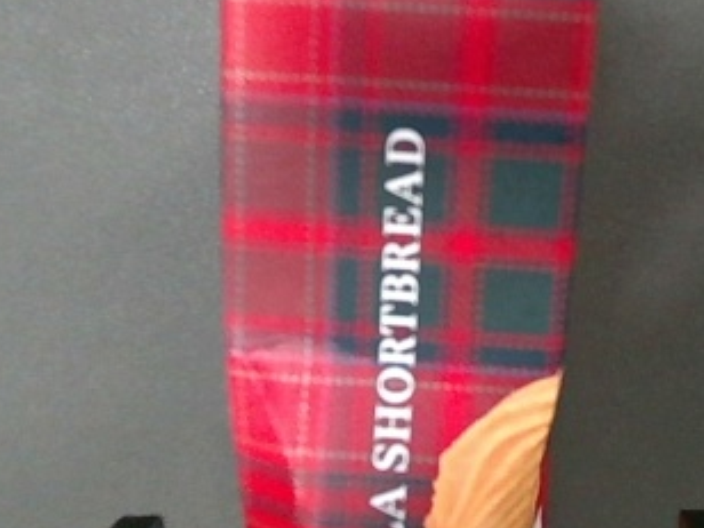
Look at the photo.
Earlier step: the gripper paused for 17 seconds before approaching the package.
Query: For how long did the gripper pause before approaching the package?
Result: The gripper paused for 17 seconds.
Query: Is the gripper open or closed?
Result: Open
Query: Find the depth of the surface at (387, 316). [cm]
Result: 10.2 cm
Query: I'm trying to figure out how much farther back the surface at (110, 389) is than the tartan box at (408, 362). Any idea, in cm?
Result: 11.7 cm
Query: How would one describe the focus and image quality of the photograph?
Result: The image is slightly soft and grainy, although the large white lettering remains legible.
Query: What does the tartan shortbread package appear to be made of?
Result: Thin, glossy printed card or film
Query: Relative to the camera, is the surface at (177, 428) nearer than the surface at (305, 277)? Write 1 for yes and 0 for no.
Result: 0
